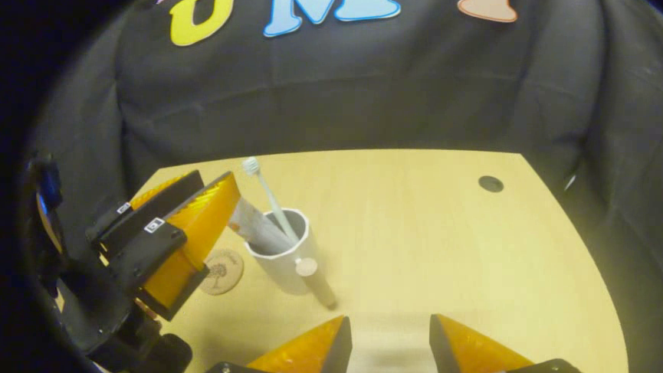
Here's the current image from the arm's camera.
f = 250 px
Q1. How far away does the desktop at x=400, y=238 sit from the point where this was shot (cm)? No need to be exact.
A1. Roughly 35 centimetres.

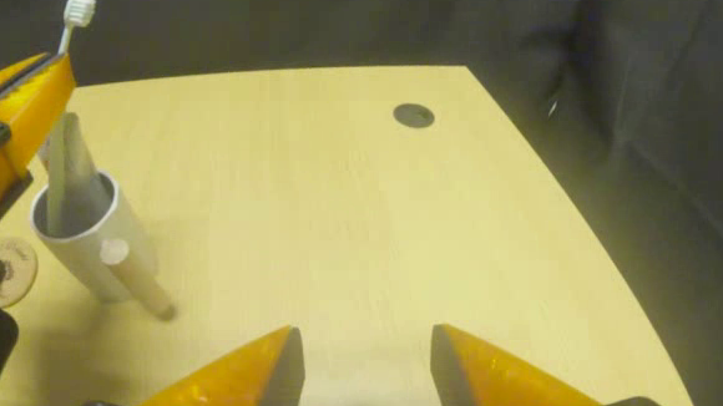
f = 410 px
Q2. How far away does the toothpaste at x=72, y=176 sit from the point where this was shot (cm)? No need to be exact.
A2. Roughly 23 centimetres.

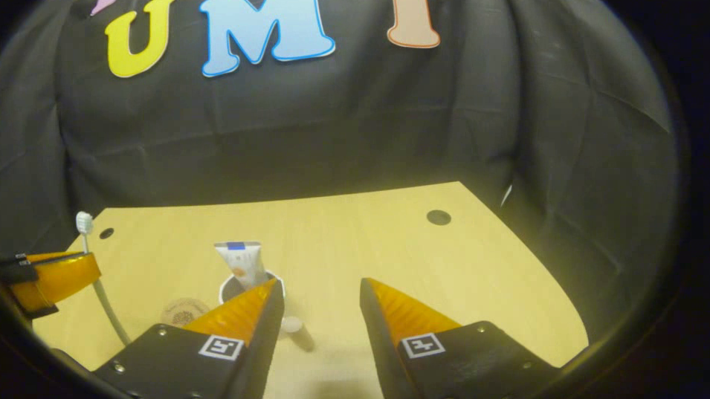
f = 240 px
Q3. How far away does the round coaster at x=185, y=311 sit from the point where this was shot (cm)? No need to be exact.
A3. Roughly 26 centimetres.

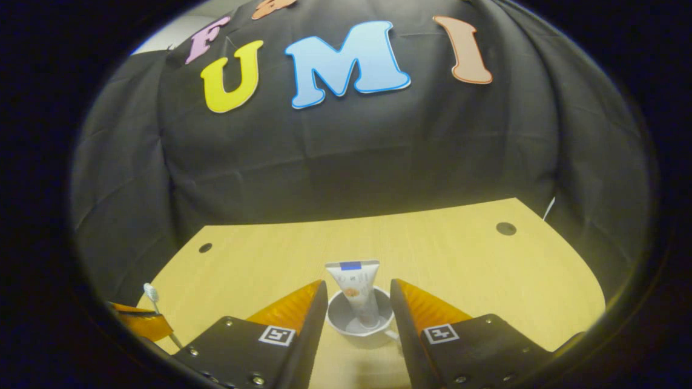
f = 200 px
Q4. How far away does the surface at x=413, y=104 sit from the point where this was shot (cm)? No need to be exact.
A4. Roughly 45 centimetres.

